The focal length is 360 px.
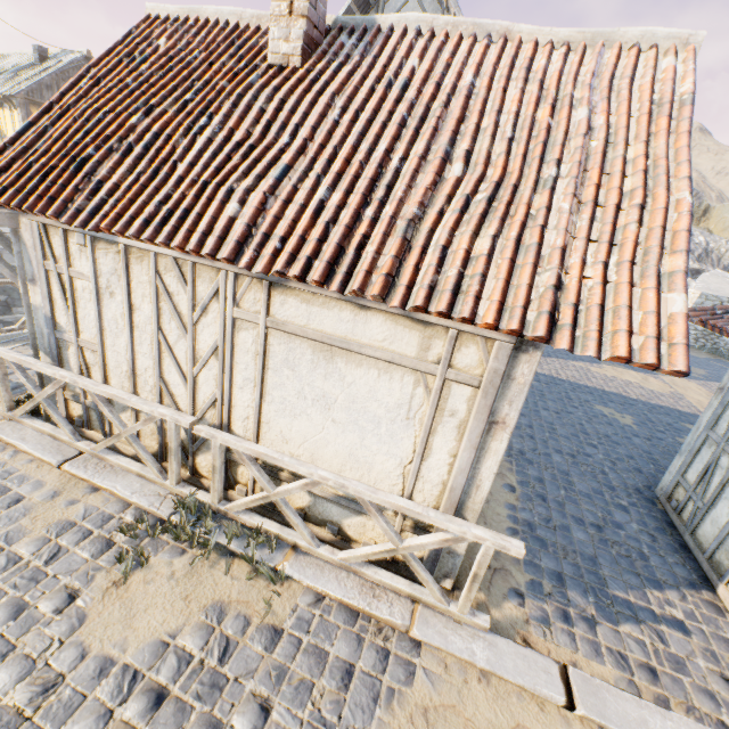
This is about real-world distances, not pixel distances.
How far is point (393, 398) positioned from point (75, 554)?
139 inches

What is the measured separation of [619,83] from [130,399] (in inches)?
254

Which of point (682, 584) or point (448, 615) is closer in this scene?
point (448, 615)

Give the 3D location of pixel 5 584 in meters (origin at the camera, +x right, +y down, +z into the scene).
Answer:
(-3.22, 1.97, 3.27)

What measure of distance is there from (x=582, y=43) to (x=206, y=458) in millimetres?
6742

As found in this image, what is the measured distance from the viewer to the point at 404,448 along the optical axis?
3582 mm

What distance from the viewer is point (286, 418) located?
3.95 metres

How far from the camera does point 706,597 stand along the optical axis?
453cm

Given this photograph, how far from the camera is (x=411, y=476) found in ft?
11.9

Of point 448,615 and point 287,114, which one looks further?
point 287,114

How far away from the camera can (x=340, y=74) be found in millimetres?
4621

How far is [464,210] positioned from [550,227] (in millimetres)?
768

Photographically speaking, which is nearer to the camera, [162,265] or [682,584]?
[162,265]

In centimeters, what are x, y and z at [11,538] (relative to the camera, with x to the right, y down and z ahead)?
(-355, 175, 367)

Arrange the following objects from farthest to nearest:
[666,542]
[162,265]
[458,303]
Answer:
[666,542]
[162,265]
[458,303]

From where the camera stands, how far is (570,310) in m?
2.81

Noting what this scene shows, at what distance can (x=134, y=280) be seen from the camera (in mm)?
4039

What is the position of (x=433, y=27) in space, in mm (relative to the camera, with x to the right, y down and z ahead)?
(900, -4394, 4758)

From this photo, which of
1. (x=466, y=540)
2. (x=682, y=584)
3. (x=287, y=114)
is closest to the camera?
(x=466, y=540)

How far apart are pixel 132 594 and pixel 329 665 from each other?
1926mm

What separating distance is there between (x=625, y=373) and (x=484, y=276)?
1340 cm

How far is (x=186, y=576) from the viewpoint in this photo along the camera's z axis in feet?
11.9

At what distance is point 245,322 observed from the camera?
3736mm
